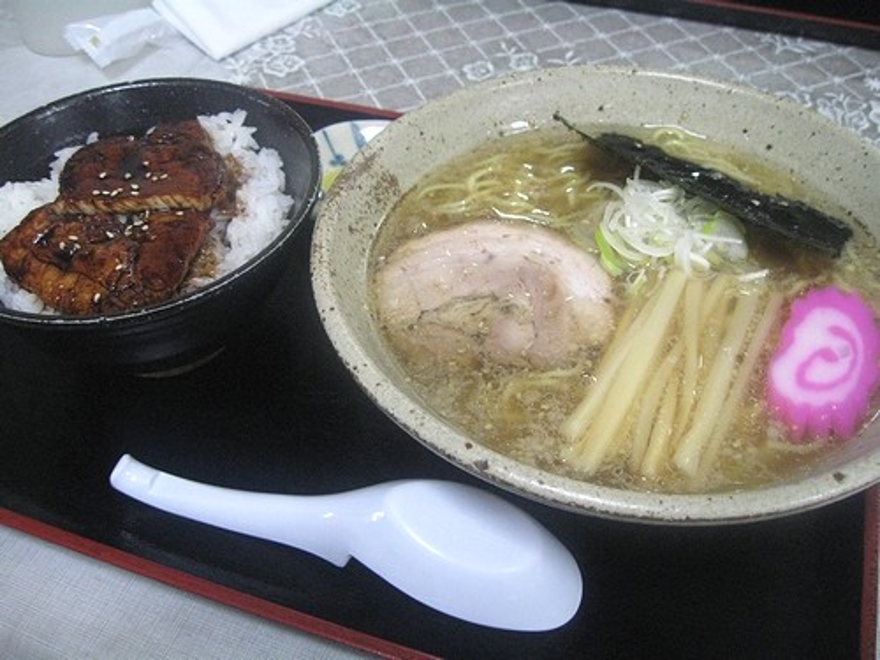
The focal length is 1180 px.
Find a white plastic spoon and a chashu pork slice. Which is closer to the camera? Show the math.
White plastic spoon: at (396, 539), depth: about 38.6 cm
Chashu pork slice: at (495, 296), depth: about 42.7 cm
Compare the depths: 38.6 < 42.7
Closer: white plastic spoon
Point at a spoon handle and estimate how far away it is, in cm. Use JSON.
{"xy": [238, 509], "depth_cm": 40.4}
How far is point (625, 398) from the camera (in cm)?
41.0
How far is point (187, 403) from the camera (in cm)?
45.8
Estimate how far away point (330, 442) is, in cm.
44.2
